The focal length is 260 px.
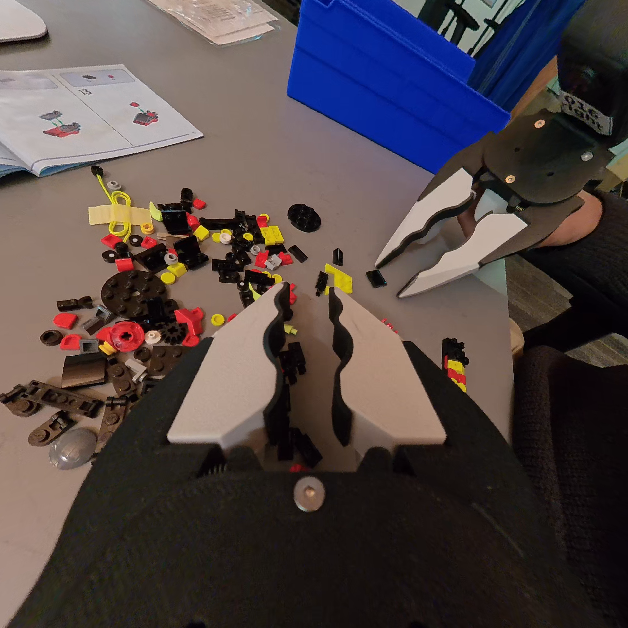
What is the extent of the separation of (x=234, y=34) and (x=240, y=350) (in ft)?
1.647

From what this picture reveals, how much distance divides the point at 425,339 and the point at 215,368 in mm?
199

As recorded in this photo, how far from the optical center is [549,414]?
0.217m

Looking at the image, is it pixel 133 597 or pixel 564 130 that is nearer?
pixel 133 597

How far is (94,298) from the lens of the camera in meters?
0.148

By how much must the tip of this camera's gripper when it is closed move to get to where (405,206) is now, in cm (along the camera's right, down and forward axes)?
(11.4, -12.0, 17.9)

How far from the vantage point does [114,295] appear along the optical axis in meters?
0.151

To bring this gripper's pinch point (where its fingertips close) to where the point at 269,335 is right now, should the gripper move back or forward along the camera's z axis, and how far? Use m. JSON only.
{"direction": "back", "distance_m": 0.054}

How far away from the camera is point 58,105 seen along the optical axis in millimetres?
200

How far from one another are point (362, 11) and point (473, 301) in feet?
1.565

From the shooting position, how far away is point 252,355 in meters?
0.087

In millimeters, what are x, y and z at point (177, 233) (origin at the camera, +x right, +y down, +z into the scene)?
(-95, -56, 184)

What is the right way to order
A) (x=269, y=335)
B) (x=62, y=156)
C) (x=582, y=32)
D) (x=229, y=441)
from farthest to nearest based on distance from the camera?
(x=62, y=156) → (x=582, y=32) → (x=269, y=335) → (x=229, y=441)

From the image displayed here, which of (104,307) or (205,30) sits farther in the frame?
(205,30)

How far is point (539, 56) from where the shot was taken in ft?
4.554

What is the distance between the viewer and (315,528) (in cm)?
4.6

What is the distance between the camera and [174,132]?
0.236 meters

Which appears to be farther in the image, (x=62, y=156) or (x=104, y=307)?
(x=62, y=156)

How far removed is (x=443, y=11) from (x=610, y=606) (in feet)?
8.648

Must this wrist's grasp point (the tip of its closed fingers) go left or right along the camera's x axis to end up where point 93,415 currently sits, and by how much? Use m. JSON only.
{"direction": "left", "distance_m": 0.103}

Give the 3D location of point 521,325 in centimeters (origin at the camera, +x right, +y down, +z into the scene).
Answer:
(128.8, 7.2, 163.5)

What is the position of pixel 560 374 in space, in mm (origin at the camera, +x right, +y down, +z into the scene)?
(237, 58, 254)

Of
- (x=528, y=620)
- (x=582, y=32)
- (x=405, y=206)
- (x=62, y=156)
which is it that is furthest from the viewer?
(x=405, y=206)

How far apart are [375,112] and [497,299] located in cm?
28.8

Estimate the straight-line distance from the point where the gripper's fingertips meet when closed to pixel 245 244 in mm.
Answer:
82

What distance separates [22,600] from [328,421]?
5.46 inches

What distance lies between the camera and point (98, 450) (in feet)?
0.385
